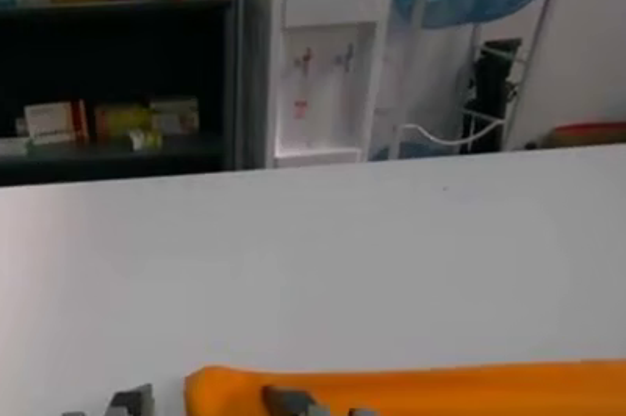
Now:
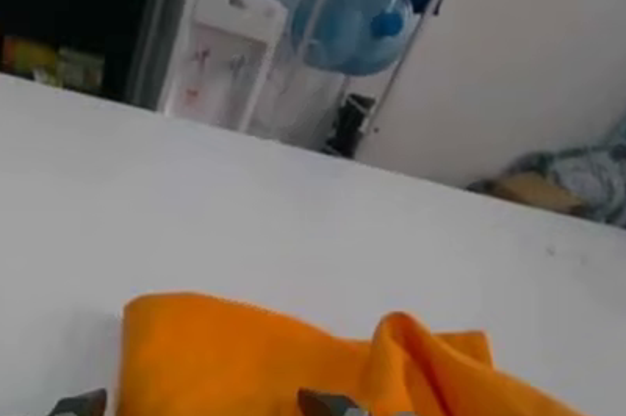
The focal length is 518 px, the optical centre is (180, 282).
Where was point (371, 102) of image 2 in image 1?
[516, 44]
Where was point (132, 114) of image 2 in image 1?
[277, 183]
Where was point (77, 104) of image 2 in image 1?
[204, 192]
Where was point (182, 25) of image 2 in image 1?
[273, 35]
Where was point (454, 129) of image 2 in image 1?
out of view
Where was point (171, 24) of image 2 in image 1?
[260, 39]
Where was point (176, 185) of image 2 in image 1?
[388, 287]
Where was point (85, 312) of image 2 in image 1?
out of view
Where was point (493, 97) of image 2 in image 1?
out of view
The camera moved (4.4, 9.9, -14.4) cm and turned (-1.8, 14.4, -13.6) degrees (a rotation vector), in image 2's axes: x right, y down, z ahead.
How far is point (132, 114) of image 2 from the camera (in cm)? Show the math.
In image 1: (277, 183)
Lens distortion: small
Without the rotation = (277, 183) rotated by (1.8, -14.4, 13.6) degrees = (169, 178)
Parallax in y = 178 - 114 = 64 px
Pixels from centre = 178 - 282 = -104 px
Depth = (focal length * move down - pixels from centre * move ahead) / parallax = (518 * 9.9 - (-104) * (-14.4)) / 64 = (5128.2 - 1497.6) / 64 = 3630.6 / 64 = 56.7 cm
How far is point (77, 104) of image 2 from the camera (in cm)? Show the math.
In image 1: (204, 192)
Lens distortion: small
Without the rotation = (204, 192) rotated by (1.8, -14.4, 13.6) degrees = (96, 166)
Parallax in y = 166 - 104 = 62 px
Pixels from centre = 166 - 282 = -116 px
Depth = (focal length * move down - pixels from centre * move ahead) / parallax = (518 * 9.9 - (-116) * (-14.4)) / 62 = (5128.2 - 1670.4) / 62 = 3457.8 / 62 = 55.8 cm
